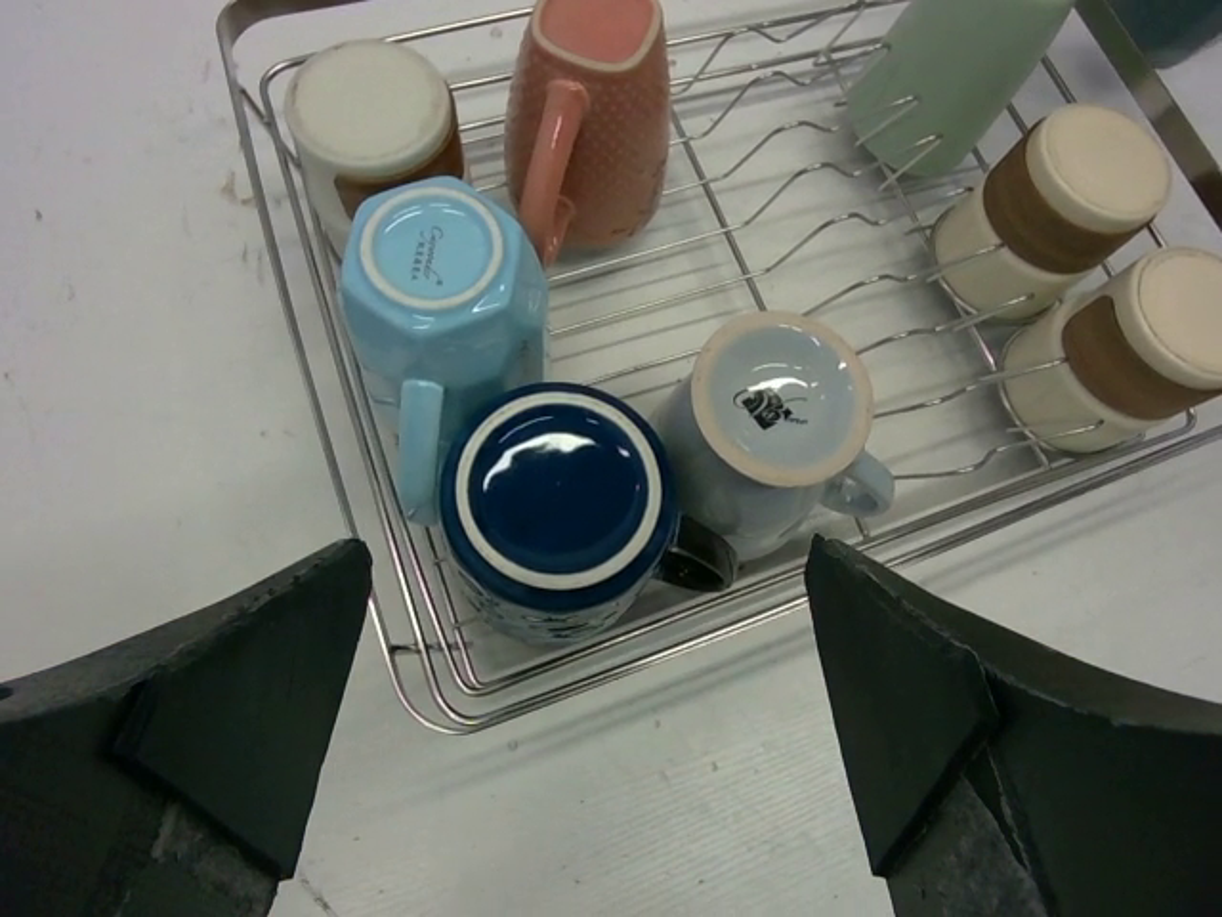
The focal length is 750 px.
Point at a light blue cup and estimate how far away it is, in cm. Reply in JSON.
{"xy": [443, 285], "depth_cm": 24.5}
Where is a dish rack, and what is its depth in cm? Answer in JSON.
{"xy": [778, 218], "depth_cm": 42.9}
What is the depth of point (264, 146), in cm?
40.6
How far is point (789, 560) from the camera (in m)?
0.370
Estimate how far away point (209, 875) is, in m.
0.091
